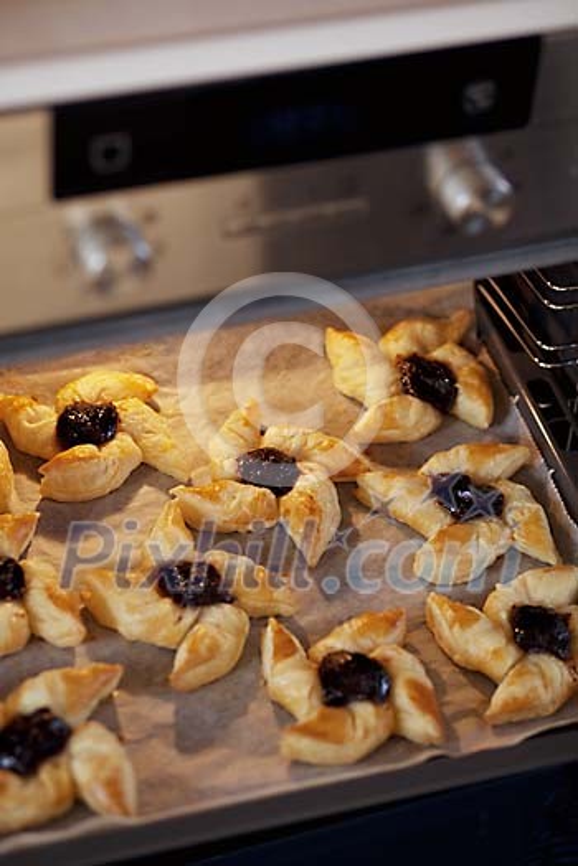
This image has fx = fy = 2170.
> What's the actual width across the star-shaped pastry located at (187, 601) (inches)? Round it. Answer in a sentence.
The width across the star-shaped pastry located at (187, 601) works out to 4 inches.
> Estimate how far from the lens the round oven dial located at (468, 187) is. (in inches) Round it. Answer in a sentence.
The round oven dial located at (468, 187) has a depth from the camera of 35 inches.
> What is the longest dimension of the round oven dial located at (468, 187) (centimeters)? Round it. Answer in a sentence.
Judging from the image, the round oven dial located at (468, 187) is about 4 centimeters long.
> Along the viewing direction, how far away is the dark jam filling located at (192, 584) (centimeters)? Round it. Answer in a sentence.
The dark jam filling located at (192, 584) lies at roughly 111 centimeters from the camera.
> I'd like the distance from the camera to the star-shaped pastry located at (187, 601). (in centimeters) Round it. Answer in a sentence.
The star-shaped pastry located at (187, 601) is at a depth of 111 centimeters.
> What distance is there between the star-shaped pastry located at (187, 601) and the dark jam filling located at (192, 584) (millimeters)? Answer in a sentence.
From the star-shaped pastry located at (187, 601) to the dark jam filling located at (192, 584) it is 9 millimeters.
